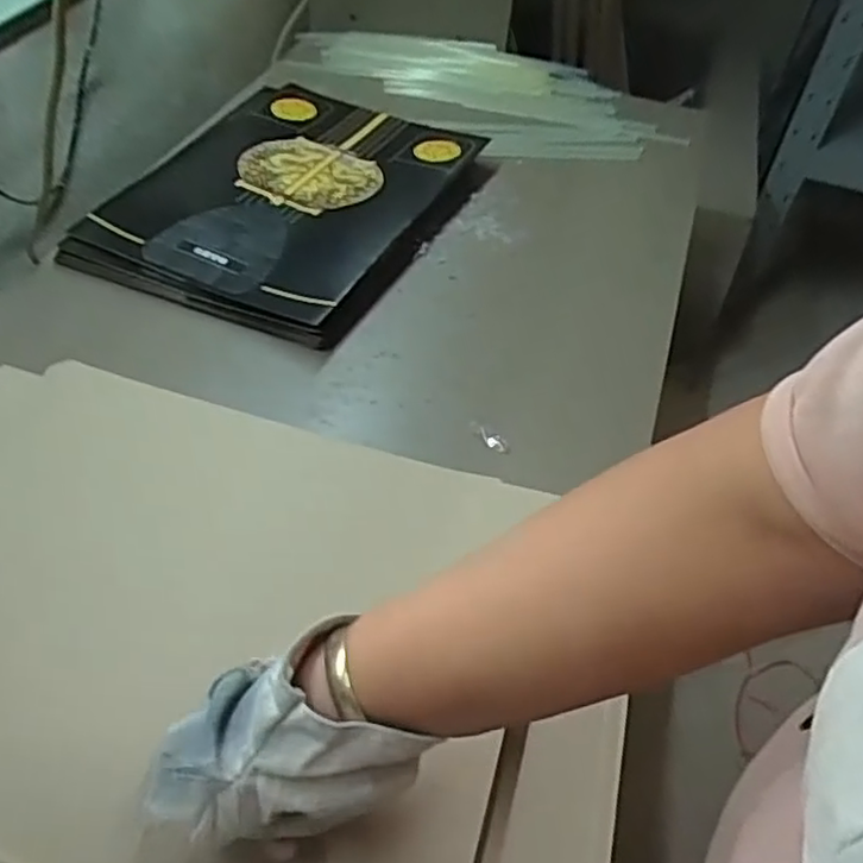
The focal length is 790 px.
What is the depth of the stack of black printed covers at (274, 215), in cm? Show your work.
Opposite edges: (56, 262), (486, 138)
Actual span: about 47.1 cm
Apparent span = sqrt((486 - 56)^2 + (262 - 138)^2) = 448 px
Depth = focal length * actual span / apparent span = 790 * 47.1 / 448 = 83.1 cm
